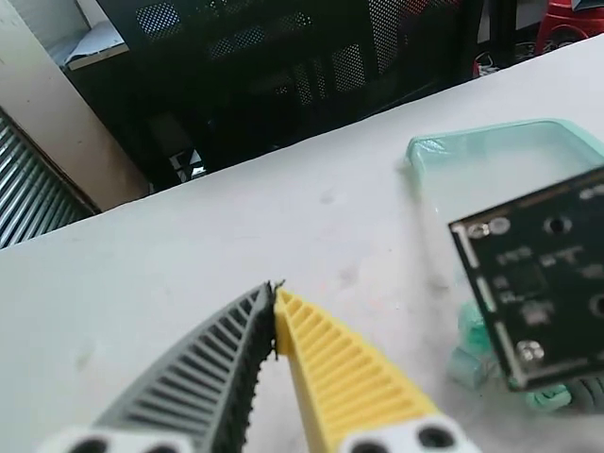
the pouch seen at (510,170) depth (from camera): 33.0 cm
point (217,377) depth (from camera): 9.6 cm
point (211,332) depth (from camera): 11.4 cm
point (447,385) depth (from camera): 21.9 cm
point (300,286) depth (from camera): 30.7 cm
